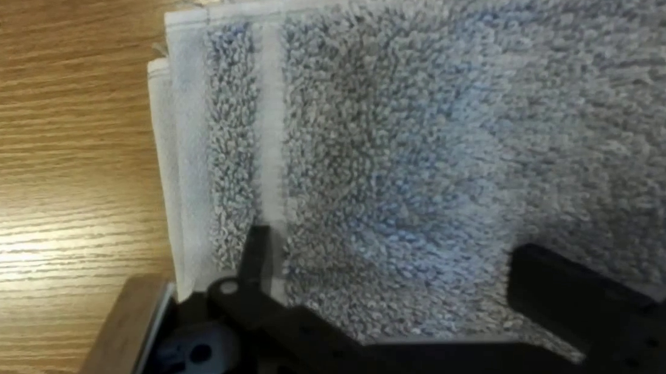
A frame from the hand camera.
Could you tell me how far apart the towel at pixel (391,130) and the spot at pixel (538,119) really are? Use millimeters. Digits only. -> 47
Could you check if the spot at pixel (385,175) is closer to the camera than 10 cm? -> No.
